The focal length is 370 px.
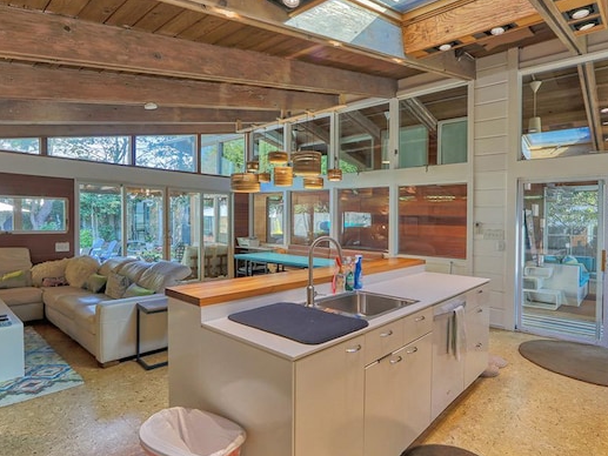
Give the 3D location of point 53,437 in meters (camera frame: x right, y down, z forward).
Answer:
(-1.65, 1.39, 2.44)

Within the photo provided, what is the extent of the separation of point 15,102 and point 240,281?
3917 millimetres

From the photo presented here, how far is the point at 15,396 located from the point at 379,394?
299cm

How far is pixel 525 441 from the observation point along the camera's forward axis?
2.37 m

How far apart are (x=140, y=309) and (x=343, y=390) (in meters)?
2.74

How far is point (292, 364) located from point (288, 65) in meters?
3.37

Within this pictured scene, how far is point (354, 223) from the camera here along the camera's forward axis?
22.0 ft

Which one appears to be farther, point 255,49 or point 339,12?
point 255,49

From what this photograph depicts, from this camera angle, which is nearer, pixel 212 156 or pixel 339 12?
pixel 339 12

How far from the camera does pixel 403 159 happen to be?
5.80 m

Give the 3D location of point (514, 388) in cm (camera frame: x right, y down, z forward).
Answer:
(183, 139, 310)

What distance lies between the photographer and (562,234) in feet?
14.5

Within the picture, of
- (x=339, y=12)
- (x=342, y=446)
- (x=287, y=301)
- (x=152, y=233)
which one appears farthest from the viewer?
(x=152, y=233)

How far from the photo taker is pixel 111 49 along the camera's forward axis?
2871 mm

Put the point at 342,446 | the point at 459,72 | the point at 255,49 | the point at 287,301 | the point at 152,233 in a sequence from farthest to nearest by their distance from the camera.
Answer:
the point at 152,233
the point at 459,72
the point at 255,49
the point at 287,301
the point at 342,446

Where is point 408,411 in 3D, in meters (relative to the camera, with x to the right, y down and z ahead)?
(0.62, 1.08, 2.12)

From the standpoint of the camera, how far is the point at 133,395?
3.02m

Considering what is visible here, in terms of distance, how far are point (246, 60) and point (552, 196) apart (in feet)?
12.8

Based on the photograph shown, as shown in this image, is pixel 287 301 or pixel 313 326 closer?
pixel 313 326

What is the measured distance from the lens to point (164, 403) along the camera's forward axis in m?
2.88

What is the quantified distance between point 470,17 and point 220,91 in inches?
106

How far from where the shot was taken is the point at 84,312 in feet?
13.0

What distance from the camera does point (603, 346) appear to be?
160 inches
